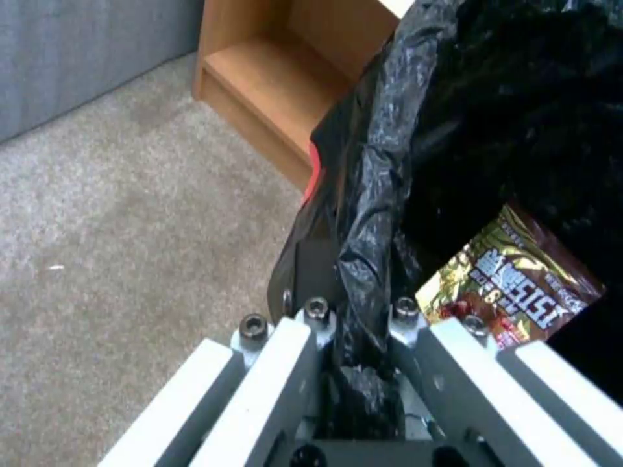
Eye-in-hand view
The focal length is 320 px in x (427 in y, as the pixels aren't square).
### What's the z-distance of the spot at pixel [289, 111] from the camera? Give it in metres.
0.581 metres

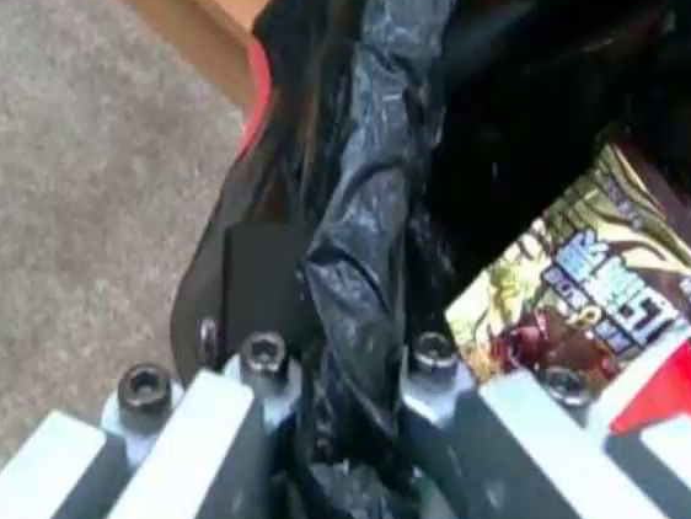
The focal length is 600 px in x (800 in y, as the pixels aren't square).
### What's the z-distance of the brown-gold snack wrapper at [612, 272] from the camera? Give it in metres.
0.252 metres

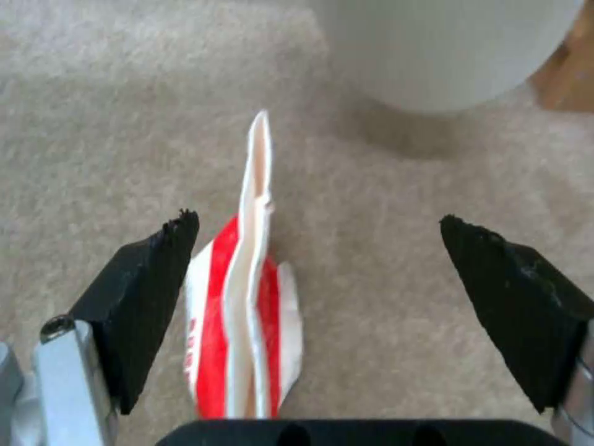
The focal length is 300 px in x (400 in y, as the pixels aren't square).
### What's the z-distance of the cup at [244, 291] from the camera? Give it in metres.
0.152 metres

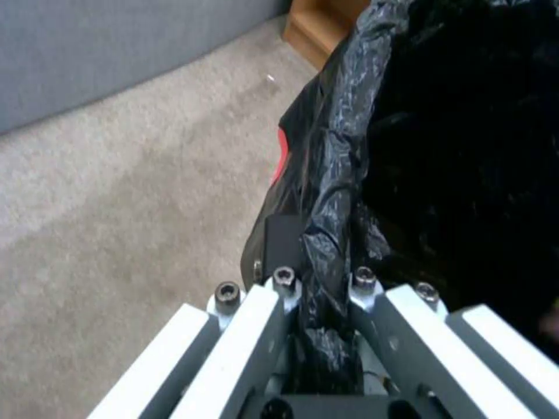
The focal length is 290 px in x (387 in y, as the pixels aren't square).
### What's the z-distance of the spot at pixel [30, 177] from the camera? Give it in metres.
0.408 metres

